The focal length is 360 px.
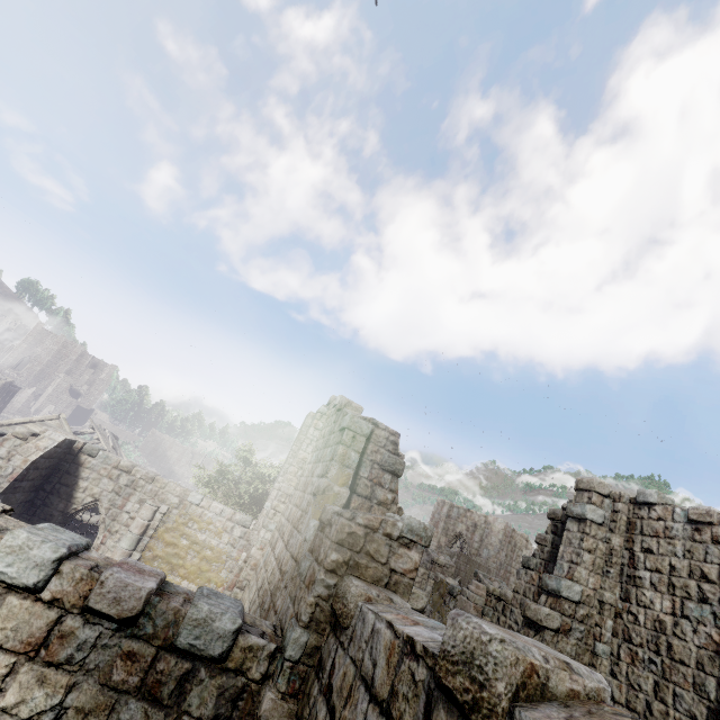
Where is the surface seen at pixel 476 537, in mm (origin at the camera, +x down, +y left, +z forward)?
(13335, -8763, 27094)

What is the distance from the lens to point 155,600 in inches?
172

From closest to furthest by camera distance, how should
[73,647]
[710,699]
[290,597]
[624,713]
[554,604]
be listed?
1. [624,713]
2. [73,647]
3. [290,597]
4. [710,699]
5. [554,604]

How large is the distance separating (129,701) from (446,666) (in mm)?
4083

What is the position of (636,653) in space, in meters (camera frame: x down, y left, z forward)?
(7.73, -7.28, 9.49)

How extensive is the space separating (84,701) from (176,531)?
46.9ft

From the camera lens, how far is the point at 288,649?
170 inches

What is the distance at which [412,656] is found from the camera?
8.96ft

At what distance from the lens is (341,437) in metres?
9.94

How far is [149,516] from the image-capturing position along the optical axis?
16.0m

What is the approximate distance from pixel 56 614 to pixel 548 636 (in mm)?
11586

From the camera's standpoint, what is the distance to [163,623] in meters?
4.33

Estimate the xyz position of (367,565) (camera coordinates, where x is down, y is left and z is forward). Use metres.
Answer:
(2.77, -0.10, 4.86)

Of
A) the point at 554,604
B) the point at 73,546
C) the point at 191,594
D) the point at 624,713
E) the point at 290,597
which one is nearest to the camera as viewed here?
the point at 624,713

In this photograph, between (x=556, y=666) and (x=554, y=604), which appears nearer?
(x=556, y=666)

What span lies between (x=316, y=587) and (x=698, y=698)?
32.7ft

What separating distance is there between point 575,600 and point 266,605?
880 cm

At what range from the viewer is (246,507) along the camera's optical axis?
23625mm

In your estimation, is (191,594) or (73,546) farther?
(191,594)

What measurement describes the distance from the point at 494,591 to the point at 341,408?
33.3 feet

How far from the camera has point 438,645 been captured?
8.87 feet

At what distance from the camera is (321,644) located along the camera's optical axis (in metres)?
4.45

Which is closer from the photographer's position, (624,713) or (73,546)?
(624,713)
